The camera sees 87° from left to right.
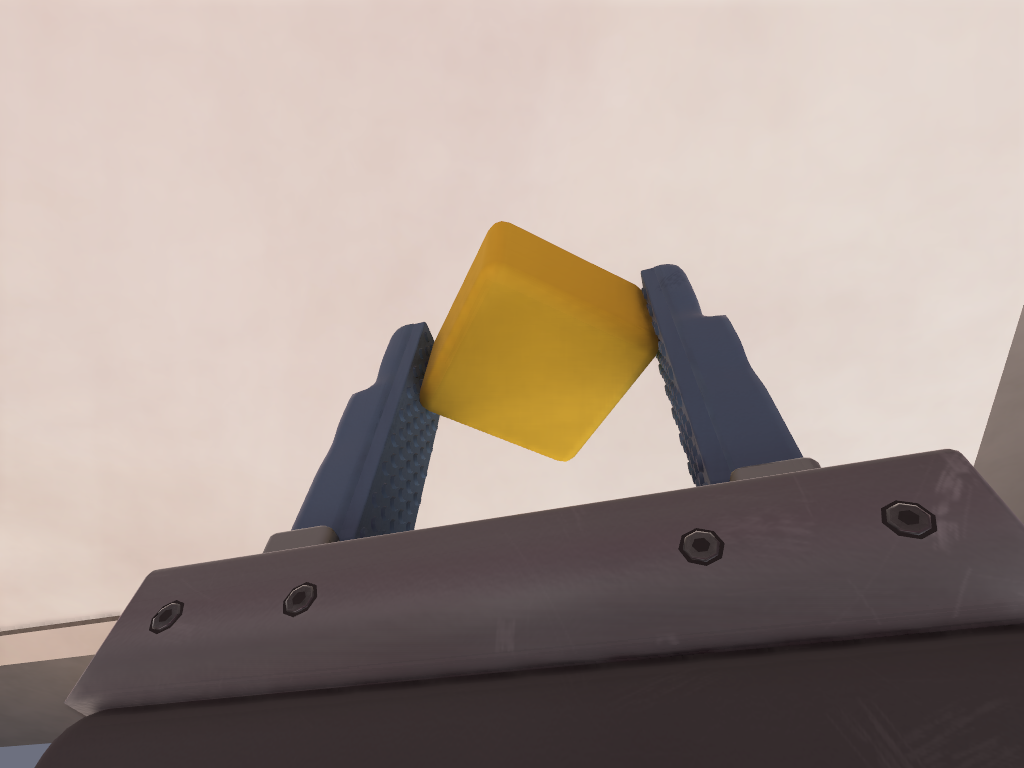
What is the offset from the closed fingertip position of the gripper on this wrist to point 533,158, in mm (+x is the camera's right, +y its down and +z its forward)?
(2, -84, 87)

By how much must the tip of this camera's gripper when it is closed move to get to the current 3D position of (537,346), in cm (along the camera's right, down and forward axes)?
(-0.2, 0.8, -3.1)

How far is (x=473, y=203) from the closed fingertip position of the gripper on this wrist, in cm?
12.4

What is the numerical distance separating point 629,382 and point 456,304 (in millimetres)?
46

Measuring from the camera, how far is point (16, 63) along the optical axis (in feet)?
0.742

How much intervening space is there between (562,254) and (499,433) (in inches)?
1.87

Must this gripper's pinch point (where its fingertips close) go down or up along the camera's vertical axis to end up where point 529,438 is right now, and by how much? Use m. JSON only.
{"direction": "down", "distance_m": 0.030}

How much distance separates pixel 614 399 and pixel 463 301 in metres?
0.043

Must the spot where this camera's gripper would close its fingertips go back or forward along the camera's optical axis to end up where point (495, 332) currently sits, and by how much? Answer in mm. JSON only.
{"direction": "back", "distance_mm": 33}

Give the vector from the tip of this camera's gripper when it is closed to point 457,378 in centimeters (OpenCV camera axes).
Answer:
(-2.0, 1.5, -2.5)

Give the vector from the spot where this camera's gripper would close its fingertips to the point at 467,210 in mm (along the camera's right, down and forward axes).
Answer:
(-28, -65, 102)

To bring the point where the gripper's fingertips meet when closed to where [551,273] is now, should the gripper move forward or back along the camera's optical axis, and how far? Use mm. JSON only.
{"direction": "back", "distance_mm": 32}

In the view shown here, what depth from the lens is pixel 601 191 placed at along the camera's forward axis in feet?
0.813

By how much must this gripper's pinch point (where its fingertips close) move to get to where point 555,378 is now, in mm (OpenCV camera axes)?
(3, 15, -26)

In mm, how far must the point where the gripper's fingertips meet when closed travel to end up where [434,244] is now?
133

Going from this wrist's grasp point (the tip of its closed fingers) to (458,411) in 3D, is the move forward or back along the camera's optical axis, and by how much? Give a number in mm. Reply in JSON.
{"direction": "back", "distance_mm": 19}

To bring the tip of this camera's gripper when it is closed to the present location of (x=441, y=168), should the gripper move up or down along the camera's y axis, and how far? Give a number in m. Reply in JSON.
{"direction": "up", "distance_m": 0.081}

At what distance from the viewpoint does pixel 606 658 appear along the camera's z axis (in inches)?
2.16

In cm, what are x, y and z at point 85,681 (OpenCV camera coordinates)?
(-5.5, 3.8, 7.0)

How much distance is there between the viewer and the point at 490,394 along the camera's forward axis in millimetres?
131
